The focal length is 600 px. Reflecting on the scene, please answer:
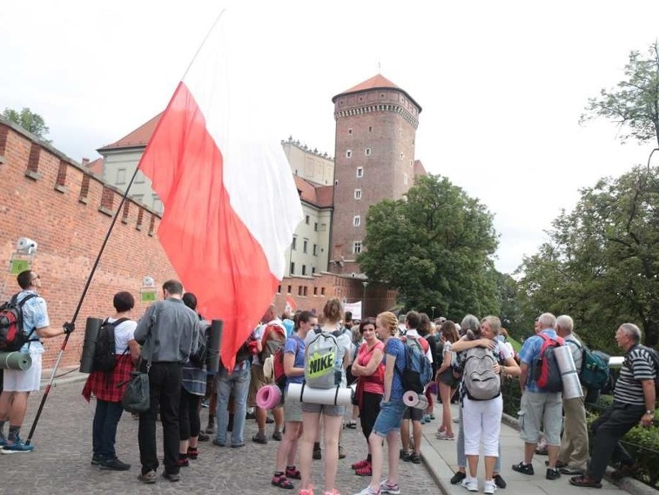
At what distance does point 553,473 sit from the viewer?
259 inches

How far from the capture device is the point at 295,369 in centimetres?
593

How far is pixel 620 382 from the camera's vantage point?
6.15 m

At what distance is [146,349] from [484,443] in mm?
3300

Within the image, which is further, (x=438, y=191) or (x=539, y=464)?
(x=438, y=191)

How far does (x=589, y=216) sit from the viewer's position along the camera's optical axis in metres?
24.1

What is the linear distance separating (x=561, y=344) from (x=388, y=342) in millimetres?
2160

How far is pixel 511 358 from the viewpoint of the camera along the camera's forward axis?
22.0 ft

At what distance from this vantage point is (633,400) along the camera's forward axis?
598 cm

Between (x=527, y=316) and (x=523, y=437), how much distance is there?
990 inches

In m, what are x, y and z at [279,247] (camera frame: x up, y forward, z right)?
(0.00, 6.38, -0.54)

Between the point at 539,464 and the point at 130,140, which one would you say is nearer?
the point at 539,464

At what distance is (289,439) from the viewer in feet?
19.0

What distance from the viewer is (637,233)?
20.4 m

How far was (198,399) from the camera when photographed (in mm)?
6403

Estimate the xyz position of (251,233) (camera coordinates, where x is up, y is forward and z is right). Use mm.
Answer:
(151, 6334, -825)

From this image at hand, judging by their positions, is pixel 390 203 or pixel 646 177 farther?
pixel 390 203

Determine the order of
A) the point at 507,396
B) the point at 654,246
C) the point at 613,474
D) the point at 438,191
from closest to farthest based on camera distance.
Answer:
the point at 613,474, the point at 507,396, the point at 654,246, the point at 438,191

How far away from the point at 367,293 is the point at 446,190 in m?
14.6

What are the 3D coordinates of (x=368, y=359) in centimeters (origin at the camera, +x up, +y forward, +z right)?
(-108, 581, 38)

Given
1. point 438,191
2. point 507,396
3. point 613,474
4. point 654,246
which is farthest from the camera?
point 438,191

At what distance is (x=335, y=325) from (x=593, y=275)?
64.9 ft

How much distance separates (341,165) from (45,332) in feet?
218
